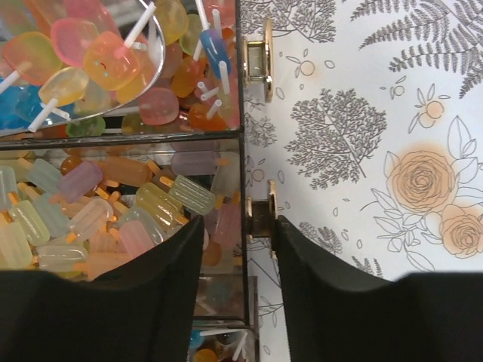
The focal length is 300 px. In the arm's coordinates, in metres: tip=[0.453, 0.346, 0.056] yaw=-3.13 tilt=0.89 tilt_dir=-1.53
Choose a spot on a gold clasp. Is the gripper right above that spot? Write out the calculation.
Gold clasp: at (260, 216)
Spot straight below the gripper: (239, 222)
Offset right in the image ≈ 0.011 m
Offset up in the image ≈ 0.004 m
Image right, in the arm's axes = (cos(yaw), sin(yaw)) = (cos(-3.13), sin(-3.13)) = (-1.000, -0.012)
Image up, in the arm's axes = (-sin(yaw), cos(yaw)) = (0.012, -1.000)
Move = offset right × image right + offset up × image up = 0.011 × (-1.000, -0.012) + 0.004 × (0.012, -1.000) = (-0.011, -0.004) m
Target = tip + move = (0.453, 0.346) + (-0.011, -0.004) = (0.442, 0.342) m
Length of the move = √((-0.011)² + (-0.004)²) = 0.012 m
Lined up (within 0.02 m)? 0.012 < 0.02, so yes
